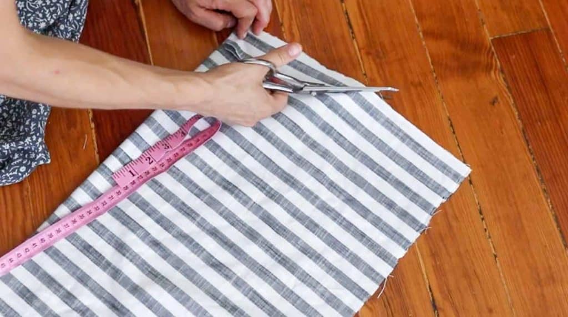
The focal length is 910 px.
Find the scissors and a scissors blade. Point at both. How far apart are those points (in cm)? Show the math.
Scissors: pixel (304, 86), depth: about 102.7 cm
Scissors blade: pixel (345, 89), depth: about 104.6 cm
Offset across the image: about 4.8 cm
Depth offset = 104.6 - 102.7 = 1.9 cm
Total distance = sqrt(offset across the image^2 + depth offset^2) = sqrt(4.8^2 + 1.9^2) = 5.2 cm
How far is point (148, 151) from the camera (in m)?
1.05
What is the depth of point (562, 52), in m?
1.11
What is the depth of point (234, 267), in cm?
101.2
